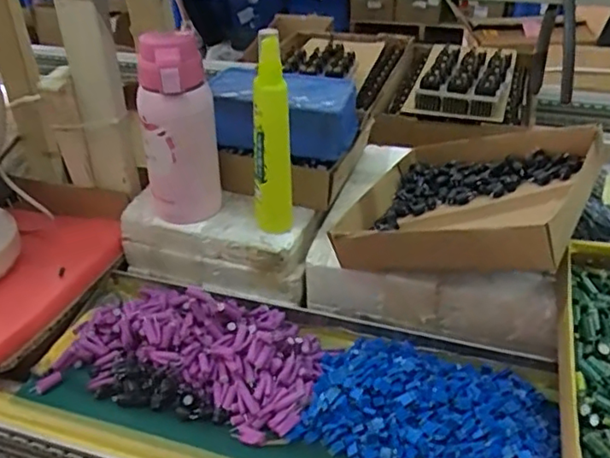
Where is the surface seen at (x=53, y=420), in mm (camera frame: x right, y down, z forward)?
(-219, 167, 526)

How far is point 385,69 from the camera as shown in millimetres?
1107

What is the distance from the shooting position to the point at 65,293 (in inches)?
25.42

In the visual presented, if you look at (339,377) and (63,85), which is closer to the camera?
(339,377)

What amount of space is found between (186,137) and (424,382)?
33.8cm

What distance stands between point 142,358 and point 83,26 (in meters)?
0.36

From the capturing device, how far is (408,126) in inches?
35.75

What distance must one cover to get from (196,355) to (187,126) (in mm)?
233

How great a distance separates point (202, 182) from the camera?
660 millimetres

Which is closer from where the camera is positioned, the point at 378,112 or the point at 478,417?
the point at 478,417

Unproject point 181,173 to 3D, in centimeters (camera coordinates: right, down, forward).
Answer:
(-13.3, -6.0, 65.1)

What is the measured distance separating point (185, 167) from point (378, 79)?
1.701 feet

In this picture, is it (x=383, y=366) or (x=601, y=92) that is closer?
(x=383, y=366)

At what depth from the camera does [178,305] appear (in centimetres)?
59.7

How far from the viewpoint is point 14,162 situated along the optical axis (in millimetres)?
973

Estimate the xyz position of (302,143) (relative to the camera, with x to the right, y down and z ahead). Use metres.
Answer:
(-0.003, -0.097, 0.690)

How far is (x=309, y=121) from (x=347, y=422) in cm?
33.9

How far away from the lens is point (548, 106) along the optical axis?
1133 mm

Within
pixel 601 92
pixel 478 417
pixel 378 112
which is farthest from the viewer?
pixel 601 92

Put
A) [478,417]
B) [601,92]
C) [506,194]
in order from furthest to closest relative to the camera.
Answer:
[601,92], [506,194], [478,417]

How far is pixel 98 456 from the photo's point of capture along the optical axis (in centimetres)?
50.6

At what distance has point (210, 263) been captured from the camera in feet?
2.24

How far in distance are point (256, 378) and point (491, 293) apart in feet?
0.81
